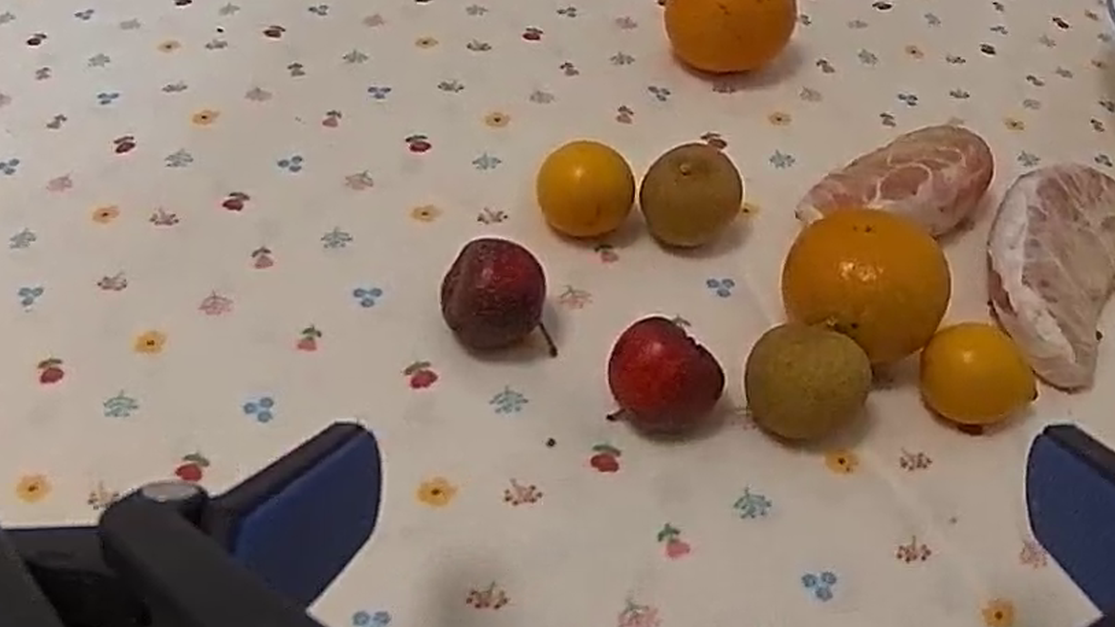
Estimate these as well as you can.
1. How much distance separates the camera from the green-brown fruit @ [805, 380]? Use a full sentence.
From the look of it, the green-brown fruit @ [805, 380] is 21.5 cm from the camera.
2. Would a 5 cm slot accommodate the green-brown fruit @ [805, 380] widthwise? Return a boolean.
true
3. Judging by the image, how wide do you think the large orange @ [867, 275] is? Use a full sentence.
Width-wise, the large orange @ [867, 275] comes in at 3.9 cm.
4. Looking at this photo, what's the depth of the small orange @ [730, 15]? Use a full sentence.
The camera's distance to the small orange @ [730, 15] comes out to 32.0 cm.
